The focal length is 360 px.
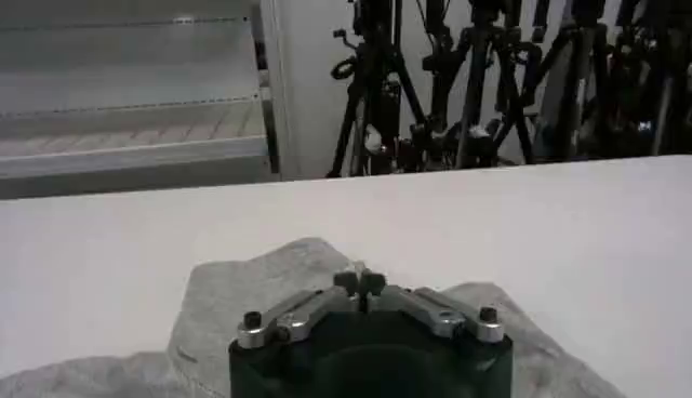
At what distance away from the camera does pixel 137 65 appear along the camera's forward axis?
917 mm

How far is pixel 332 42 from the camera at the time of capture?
3.743ft

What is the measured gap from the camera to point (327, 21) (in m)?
1.10

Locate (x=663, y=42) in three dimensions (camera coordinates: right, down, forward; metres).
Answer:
(0.786, -0.409, 0.892)

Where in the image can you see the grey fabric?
(234,292)

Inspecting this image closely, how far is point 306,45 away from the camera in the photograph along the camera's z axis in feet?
3.73

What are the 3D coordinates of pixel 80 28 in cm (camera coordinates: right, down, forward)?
(-69.2, -45.4, 90.8)

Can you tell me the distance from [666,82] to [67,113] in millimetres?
1348

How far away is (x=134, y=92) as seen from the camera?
0.75 meters

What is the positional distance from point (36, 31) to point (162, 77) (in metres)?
0.39

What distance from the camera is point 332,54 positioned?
1.16 m

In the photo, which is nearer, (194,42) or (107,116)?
(107,116)

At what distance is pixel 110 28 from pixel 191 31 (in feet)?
0.66

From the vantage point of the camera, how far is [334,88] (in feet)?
3.92

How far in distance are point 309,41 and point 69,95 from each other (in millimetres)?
675

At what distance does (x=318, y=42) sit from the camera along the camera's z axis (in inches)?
44.79

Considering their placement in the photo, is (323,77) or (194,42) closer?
(194,42)
